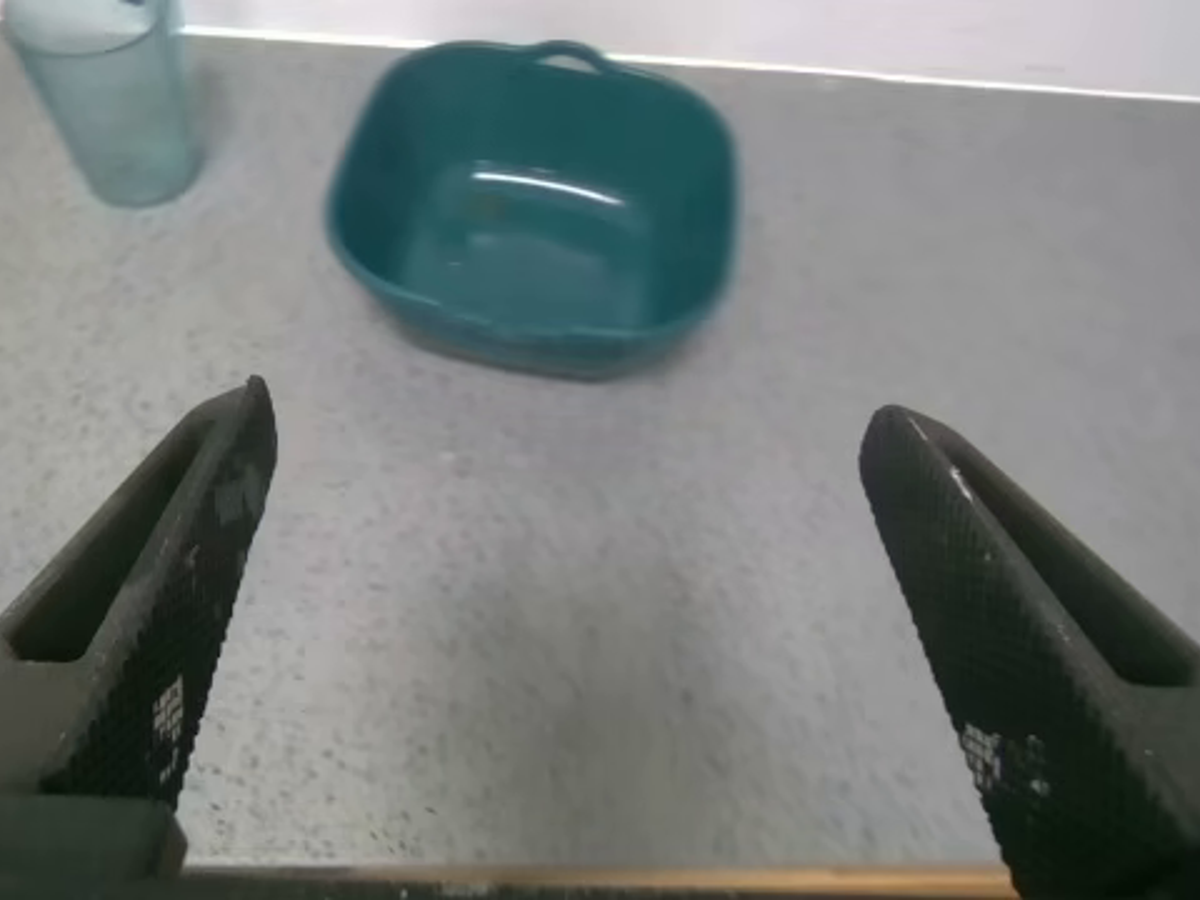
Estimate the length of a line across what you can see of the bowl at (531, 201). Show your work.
Real size ~ 21.1 cm
Edge pixels: (340, 164), (730, 242)
Size in pixels = sqrt((730 - 340)**2 + (242 - 164)**2) = 398 px
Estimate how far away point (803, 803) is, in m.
0.355
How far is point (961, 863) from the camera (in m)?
0.346
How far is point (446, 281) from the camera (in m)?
0.494
